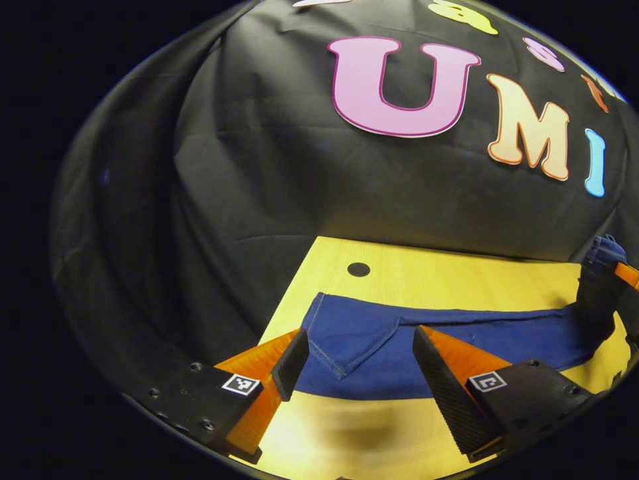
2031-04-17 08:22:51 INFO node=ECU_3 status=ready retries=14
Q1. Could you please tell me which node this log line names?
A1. ECU_3

Q2. How far away from the viewer does the spot seen at [334, 339] sit, in cm? No need to be exact. Just the number.
A2. 32

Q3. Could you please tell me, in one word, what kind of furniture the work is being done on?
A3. Table

Q4. Is it the pale wooden table seen at [440, 284] or the dark blue denim jeans seen at [490, 335] that's closer to the camera?
A4. dark blue denim jeans

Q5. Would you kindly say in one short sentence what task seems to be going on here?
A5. Grippers seem to be handling or folding a blue garment.

Q6. depth from camera for the point at [491, 203]
(Unit: cm) No need to be exact. Just the number.
A6. 40

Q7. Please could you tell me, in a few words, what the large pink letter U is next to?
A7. The letter M

